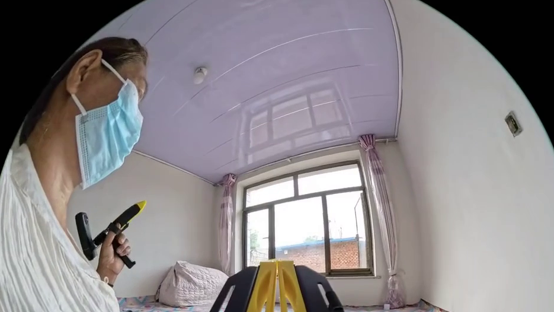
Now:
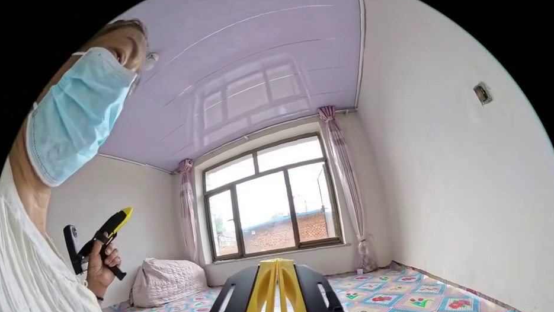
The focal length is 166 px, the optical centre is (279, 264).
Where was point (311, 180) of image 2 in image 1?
[349, 207]
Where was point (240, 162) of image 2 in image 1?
[281, 183]
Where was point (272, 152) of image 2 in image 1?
[312, 177]
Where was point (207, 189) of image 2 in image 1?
[247, 205]
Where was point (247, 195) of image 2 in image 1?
[284, 215]
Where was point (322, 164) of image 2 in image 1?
[360, 192]
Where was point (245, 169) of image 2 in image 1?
[284, 191]
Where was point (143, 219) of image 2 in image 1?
[182, 224]
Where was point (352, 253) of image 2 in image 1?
[381, 287]
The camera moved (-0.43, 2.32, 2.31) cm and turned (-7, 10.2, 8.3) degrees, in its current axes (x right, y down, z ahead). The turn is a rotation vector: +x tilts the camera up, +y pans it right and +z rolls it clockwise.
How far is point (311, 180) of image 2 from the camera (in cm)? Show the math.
In image 1: (349, 207)
Lens distortion: too large to triangulate
Estimated depth: about 262.7 cm
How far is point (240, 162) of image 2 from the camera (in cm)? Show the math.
In image 1: (281, 183)
Lens distortion: too large to triangulate
Estimated depth: about 292.7 cm
